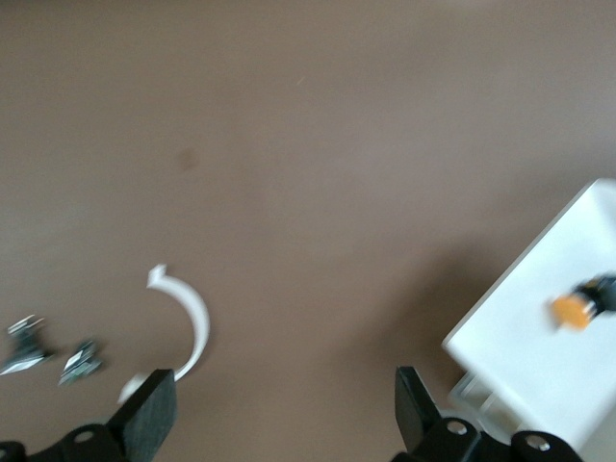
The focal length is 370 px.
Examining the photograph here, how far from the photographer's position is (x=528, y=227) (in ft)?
2.102

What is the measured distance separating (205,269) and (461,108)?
1.624ft

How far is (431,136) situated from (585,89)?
0.301 metres

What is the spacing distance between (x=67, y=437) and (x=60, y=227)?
53.6cm

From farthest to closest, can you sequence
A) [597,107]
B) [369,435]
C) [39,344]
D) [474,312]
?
[597,107], [369,435], [39,344], [474,312]

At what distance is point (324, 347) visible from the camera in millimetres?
597

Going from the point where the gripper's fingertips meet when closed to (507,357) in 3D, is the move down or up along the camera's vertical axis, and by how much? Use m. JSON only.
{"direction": "down", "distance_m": 0.079}

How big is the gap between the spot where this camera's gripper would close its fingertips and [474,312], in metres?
0.322

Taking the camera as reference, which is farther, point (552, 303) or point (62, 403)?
point (62, 403)

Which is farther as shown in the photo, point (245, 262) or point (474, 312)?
point (245, 262)

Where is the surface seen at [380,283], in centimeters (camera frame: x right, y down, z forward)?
(11.3, 7.9, 60.8)

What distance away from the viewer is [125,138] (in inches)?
21.79

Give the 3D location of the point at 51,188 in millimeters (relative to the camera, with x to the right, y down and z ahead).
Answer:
(-379, -69, 541)

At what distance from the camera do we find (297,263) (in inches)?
23.22

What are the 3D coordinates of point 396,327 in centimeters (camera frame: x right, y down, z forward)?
(14.0, 15.2, 61.2)

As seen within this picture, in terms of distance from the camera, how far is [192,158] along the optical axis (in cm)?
56.7

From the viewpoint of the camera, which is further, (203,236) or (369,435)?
(369,435)

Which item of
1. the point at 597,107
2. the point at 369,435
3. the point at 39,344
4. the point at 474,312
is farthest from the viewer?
the point at 597,107

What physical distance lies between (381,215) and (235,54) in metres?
0.340

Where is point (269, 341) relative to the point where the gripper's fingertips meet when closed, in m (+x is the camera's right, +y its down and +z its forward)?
(-0.054, 0.104, 0.421)

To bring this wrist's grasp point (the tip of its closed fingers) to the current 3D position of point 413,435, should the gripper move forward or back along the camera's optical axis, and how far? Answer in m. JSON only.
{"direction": "back", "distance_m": 0.042}

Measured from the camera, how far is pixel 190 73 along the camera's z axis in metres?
0.565

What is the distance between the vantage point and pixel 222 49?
22.46 inches

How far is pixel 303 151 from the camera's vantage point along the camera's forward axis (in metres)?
0.589

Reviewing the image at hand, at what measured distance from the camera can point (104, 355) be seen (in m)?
0.552

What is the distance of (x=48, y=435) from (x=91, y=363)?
0.399 ft

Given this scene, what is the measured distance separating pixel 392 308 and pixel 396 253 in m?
0.090
